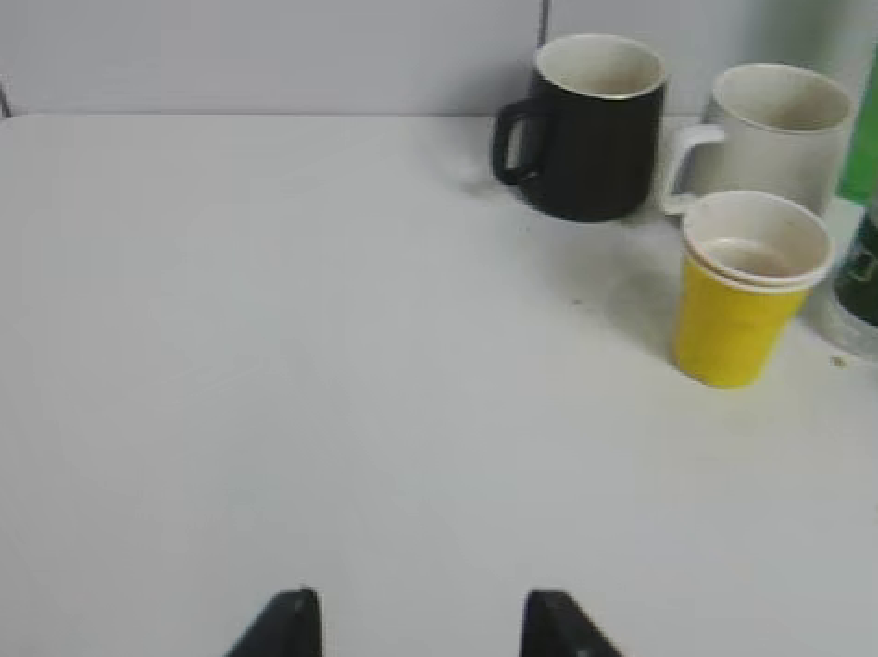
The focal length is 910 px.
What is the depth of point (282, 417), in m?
0.467
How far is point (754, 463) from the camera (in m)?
0.455
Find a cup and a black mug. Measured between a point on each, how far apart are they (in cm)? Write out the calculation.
Cup: pixel (788, 106), depth ≈ 57.4 cm
Black mug: pixel (589, 119), depth ≈ 55.0 cm
Offset in the image plane ≈ 12.9 cm
Depth offset = 57.4 − 55.0 = 2.4 cm
Straight-line distance = √(offset in the image plane² + depth offset²) = √(12.9² + 2.4²) = 13.1 cm
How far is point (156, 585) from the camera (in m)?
0.397
